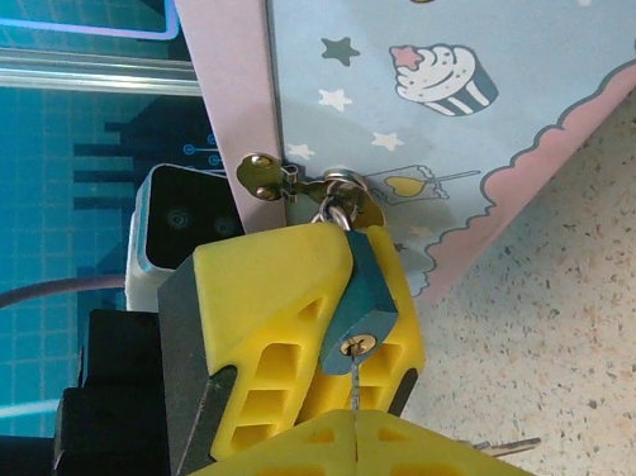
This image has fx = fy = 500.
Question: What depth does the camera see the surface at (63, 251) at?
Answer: Roughly 75.3 centimetres.

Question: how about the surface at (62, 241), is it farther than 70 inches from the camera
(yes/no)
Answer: No.

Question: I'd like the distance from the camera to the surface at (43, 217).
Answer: The surface at (43, 217) sits about 75.7 centimetres away.

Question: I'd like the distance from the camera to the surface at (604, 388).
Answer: 16.8 centimetres or so.

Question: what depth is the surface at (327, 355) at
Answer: The camera is 10.7 centimetres from the surface at (327, 355).

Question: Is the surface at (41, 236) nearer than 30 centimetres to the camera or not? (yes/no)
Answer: No.

